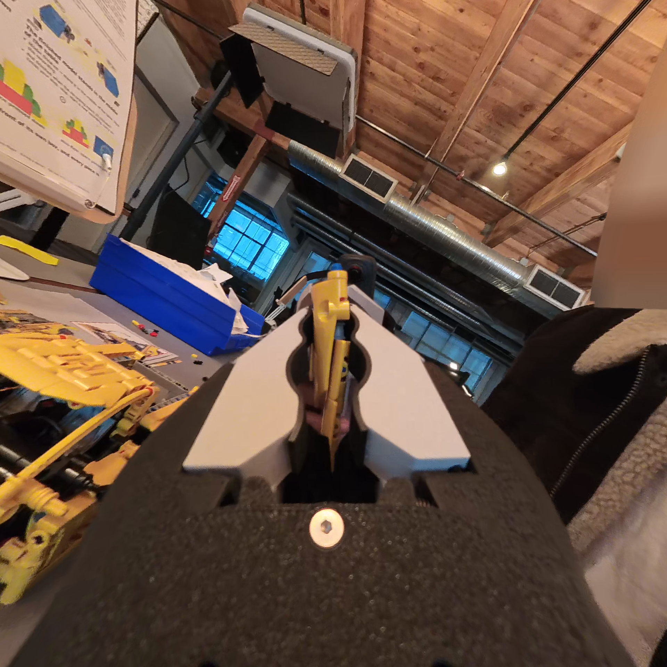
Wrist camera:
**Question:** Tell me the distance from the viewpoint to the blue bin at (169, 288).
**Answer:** 51.3 cm or so.

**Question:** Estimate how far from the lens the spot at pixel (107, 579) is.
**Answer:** 4.7 cm, roughly.

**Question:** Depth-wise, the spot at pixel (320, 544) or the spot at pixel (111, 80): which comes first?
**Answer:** The spot at pixel (320, 544), I think.

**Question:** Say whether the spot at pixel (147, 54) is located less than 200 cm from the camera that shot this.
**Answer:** No.

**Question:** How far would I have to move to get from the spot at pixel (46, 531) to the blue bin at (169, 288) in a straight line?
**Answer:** 47.2 cm or so.

